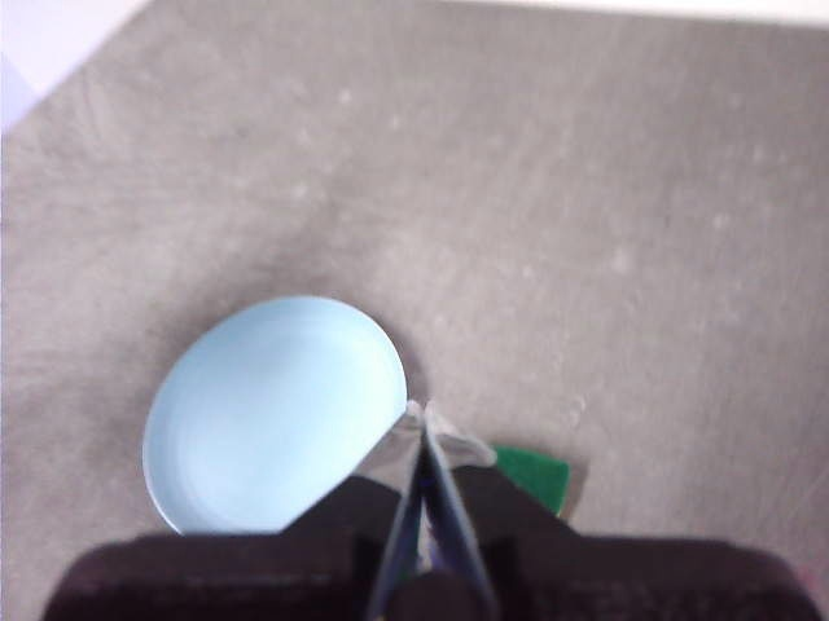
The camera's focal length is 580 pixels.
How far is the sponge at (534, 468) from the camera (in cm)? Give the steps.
Real size ≈ 4.7 cm
Endpoints: (504, 445), (566, 493)
Size in pixels = √((566 - 504)² + (493 - 445)²) = 78 px
Depth = focal length · real size / size in pixels = 580 · 4.7 / 78 = 34.9 cm
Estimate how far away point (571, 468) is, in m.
0.40
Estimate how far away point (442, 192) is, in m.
0.56
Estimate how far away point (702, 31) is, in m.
0.62
